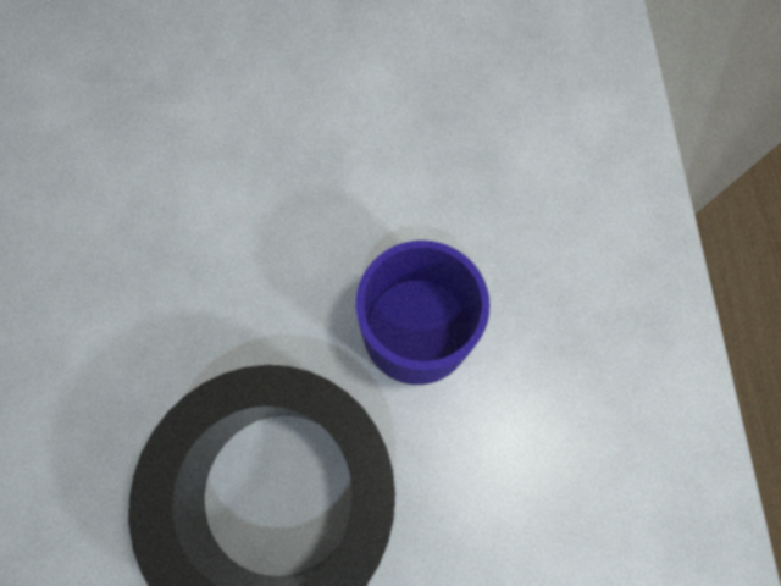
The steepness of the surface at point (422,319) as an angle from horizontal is 0°.
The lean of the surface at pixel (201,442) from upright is 1°.
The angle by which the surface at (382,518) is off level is 0°.
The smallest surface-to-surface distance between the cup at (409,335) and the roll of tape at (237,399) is 0.8 inches.
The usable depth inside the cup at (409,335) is 1.9 inches.
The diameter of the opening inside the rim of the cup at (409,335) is 2.1 inches.
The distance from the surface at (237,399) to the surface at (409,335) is 3.8 inches.
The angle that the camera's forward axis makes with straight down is 16°.
